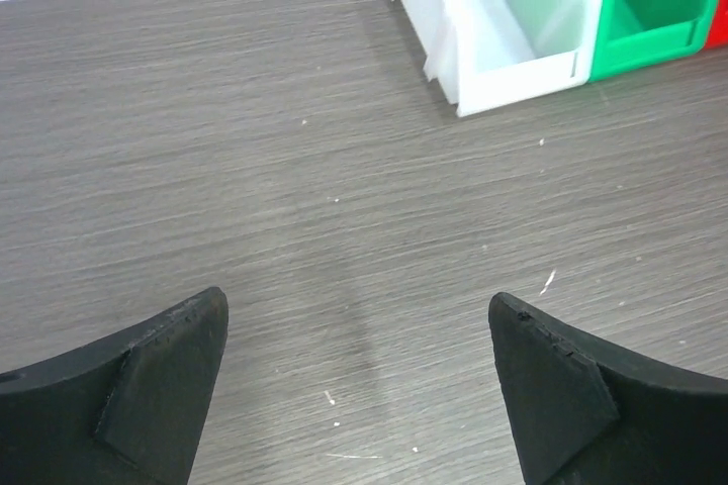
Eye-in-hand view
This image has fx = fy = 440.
The gripper backs away from the green rectangular plastic bin at (633,39) by moving to the left.
To place the green rectangular plastic bin at (633,39) at the white rectangular plastic bin at (508,47), the robot would have to move it horizontally to the left in the image.
